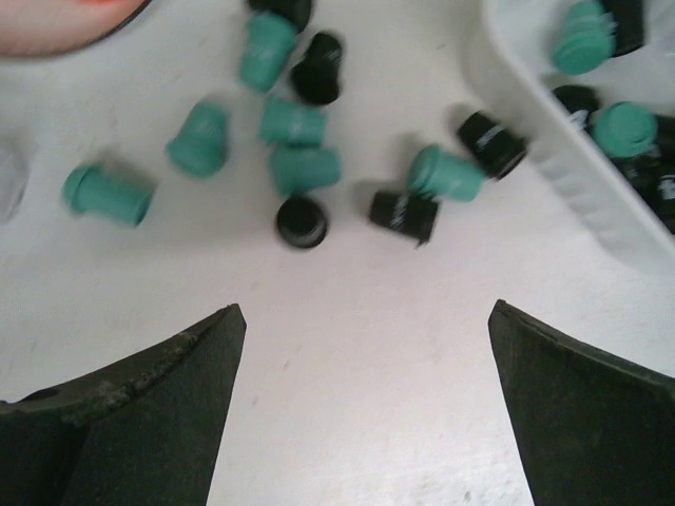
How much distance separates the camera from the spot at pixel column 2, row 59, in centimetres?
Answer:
approx. 28.2 cm
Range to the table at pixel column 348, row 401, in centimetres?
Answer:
approx. 27.6 cm
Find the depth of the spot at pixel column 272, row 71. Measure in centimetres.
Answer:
approx. 28.0 cm
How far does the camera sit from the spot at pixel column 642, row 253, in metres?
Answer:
approx. 0.266 m
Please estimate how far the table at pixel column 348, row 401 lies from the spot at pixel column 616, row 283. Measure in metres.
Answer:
approx. 0.208 m
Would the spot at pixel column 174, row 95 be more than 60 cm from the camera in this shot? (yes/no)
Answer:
no
